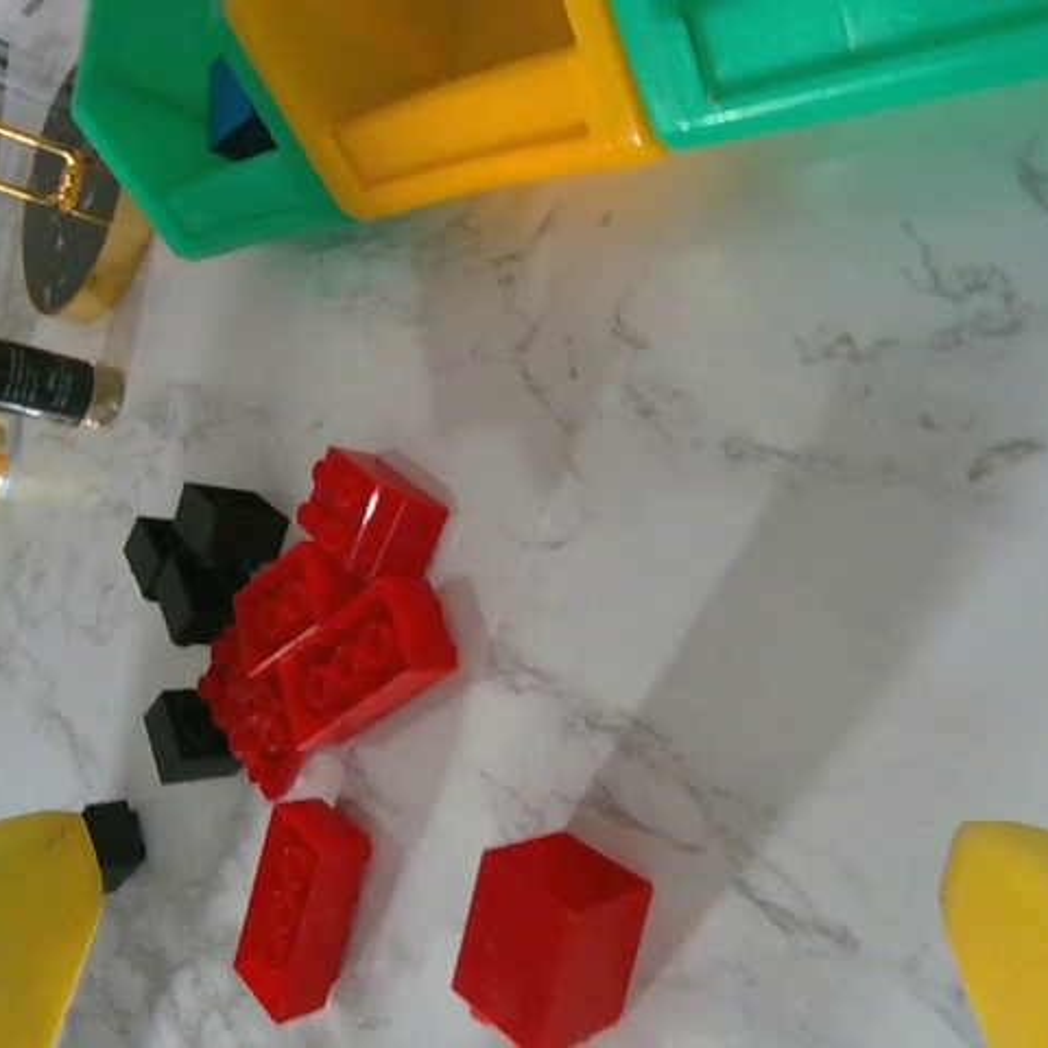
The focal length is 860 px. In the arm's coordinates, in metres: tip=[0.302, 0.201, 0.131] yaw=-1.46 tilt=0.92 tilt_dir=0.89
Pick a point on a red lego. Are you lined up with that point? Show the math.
Red lego: pixel (553, 935)
Where the gripper would land if lowered straight down: (903, 777)
Error right in the image ≈ -0.070 m
Error up in the image ≈ -0.039 m
Image right, in the arm's axes = (cos(yaw), sin(yaw)) = (cos(-1.46), sin(-1.46)) = (0.111, -0.994)
Image up, in the arm's axes = (-sin(yaw), cos(yaw)) = (0.994, 0.111)
Move = error right · image right + error up · image up = -0.070 · (0.111, -0.994) + (-0.039) · (0.994, 0.111) = (-0.047, 0.065) m
Goal = tip + move = (0.302, 0.201) + (-0.047, 0.065) = (0.255, 0.266) m
Distance to move = √((-0.047)² + 0.065²) = 0.080 m
Lined up (within 0.02 m)? 0.080 ≥ 0.02, so no
